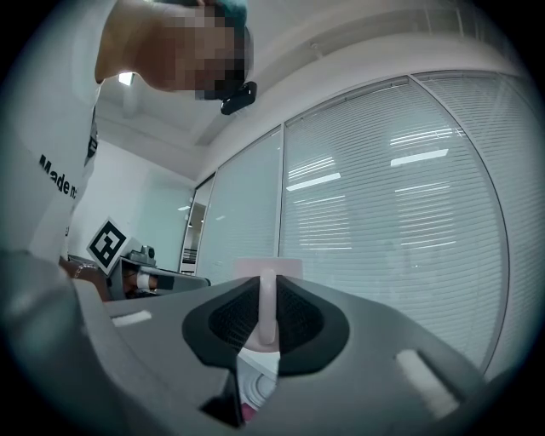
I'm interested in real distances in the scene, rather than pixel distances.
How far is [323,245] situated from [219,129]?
10.202 ft

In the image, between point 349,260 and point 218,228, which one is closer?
point 349,260

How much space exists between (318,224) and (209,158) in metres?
2.513

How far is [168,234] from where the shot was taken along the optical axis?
197.4 centimetres

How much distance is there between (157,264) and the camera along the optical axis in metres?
1.756

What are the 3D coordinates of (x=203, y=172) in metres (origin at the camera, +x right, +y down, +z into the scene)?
(-1.401, -0.859, 2.307)

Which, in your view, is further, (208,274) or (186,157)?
(186,157)

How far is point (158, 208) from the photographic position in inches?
74.46

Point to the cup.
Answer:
[268, 266]

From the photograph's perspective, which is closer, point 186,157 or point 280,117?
point 280,117

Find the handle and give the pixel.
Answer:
[266, 308]

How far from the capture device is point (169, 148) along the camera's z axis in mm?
2156

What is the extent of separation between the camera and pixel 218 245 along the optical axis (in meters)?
1.211

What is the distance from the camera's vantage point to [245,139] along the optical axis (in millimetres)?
1486

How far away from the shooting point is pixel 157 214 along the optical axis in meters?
1.863

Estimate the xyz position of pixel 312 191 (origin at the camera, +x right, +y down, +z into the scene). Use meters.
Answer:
(0.231, -0.146, 0.744)

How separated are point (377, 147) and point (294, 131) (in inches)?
27.64

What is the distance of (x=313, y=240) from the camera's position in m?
0.654

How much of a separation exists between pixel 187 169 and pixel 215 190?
1555 millimetres
